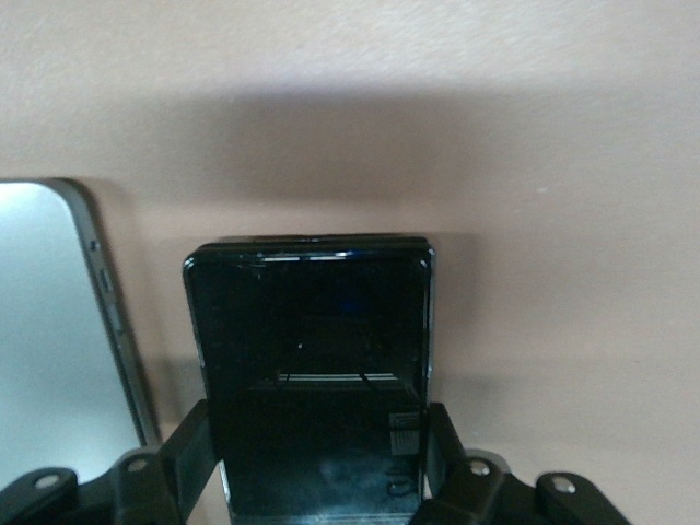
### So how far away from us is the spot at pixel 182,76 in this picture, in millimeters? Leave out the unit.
116

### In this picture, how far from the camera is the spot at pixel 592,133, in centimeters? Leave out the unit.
11.3

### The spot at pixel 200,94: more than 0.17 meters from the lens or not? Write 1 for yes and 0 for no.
0

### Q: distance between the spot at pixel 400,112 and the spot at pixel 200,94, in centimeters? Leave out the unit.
5.6

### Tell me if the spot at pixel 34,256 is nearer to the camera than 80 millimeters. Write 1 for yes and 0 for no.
0

